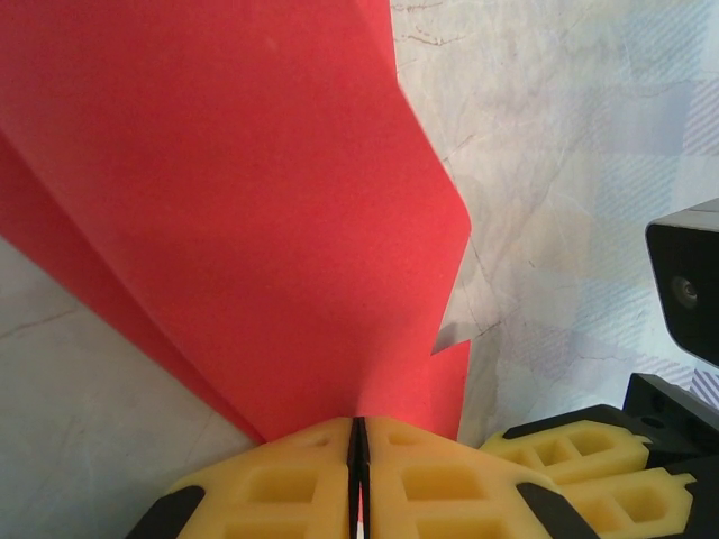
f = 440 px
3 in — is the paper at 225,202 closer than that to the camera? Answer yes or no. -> Yes
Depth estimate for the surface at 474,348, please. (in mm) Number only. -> 127
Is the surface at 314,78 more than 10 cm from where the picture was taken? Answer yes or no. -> No
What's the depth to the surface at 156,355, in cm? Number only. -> 6.2
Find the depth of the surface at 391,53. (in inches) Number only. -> 3.1
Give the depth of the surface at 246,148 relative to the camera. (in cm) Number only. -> 6.2
